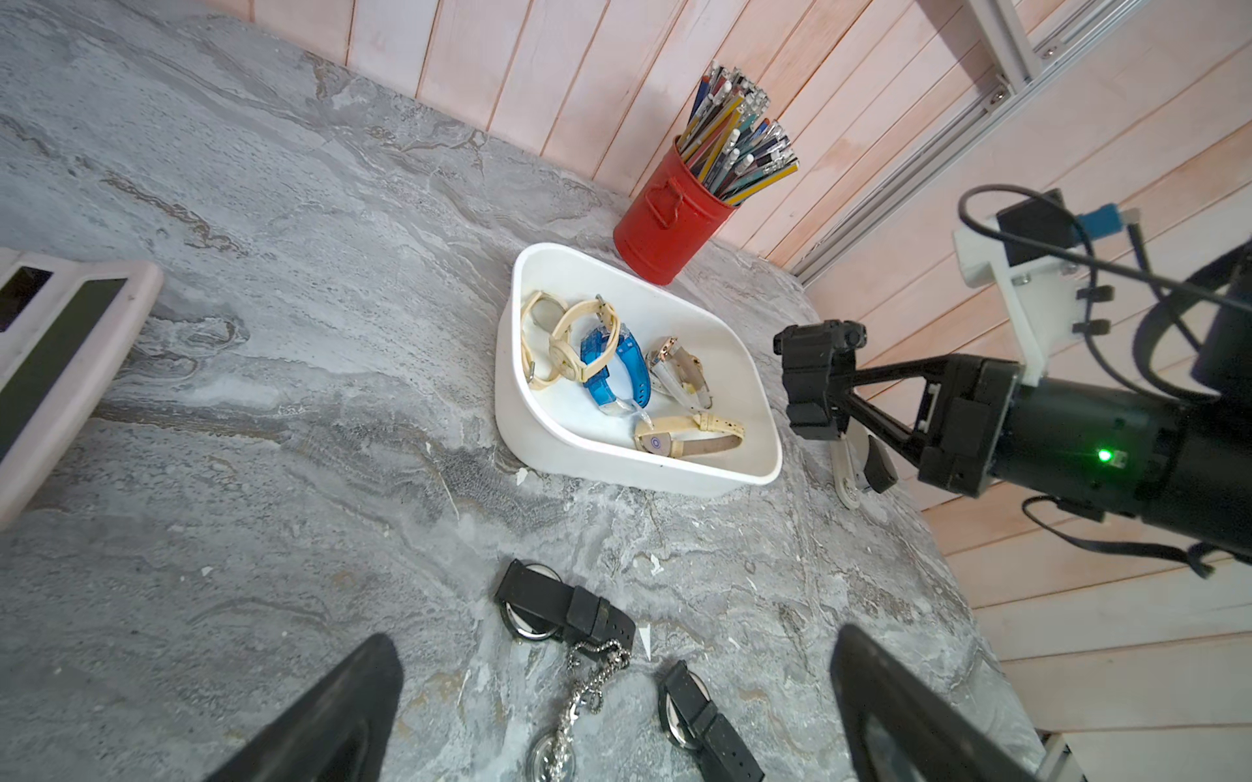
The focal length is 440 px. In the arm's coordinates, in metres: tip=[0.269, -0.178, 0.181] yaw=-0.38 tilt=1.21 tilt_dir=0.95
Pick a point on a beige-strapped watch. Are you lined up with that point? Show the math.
Beige-strapped watch: at (658, 433)
Spot straight below the gripper: (423, 716)
Error right in the picture ≈ 0.130 m
Error up in the picture ≈ 0.181 m
Picture right, in the arm's axes = (cos(yaw), sin(yaw)) = (cos(-0.38), sin(-0.38)) = (0.929, -0.371)
Picture up, in the arm's axes = (-sin(yaw), cos(yaw)) = (0.371, 0.929)
Move = error right × picture right + error up × picture up = 0.130 × (0.929, -0.371) + 0.181 × (0.371, 0.929) = (0.188, 0.120) m
Goal = tip + move = (0.269, -0.178) + (0.188, 0.120) = (0.457, -0.058) m
Distance to move = √(0.188² + 0.120²) = 0.223 m
Lined up (within 0.02 m)? 0.223 ≥ 0.02, so no
